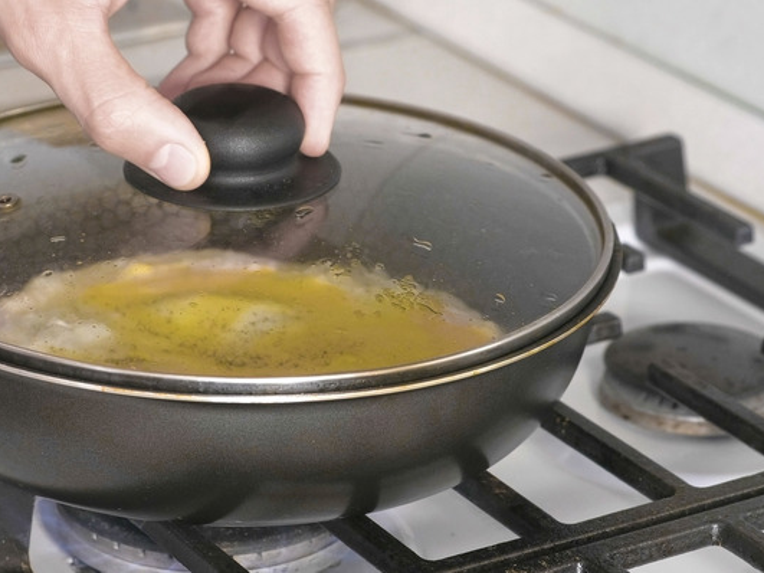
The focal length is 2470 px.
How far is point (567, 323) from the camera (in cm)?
76.7
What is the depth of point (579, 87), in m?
1.236
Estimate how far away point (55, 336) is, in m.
0.756
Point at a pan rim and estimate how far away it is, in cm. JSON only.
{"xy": [236, 385], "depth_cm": 71.7}
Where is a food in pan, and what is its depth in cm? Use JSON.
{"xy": [233, 316], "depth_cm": 76.3}
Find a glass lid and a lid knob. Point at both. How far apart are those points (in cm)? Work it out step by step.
Glass lid: pixel (238, 271), depth: about 78.6 cm
Lid knob: pixel (245, 153), depth: about 80.7 cm
Offset across the image: about 3.8 cm
Depth offset = 80.7 - 78.6 = 2.1 cm
Straight-line distance = sqrt(offset across the image^2 + depth offset^2) = sqrt(3.8^2 + 2.1^2) = 4.3 cm
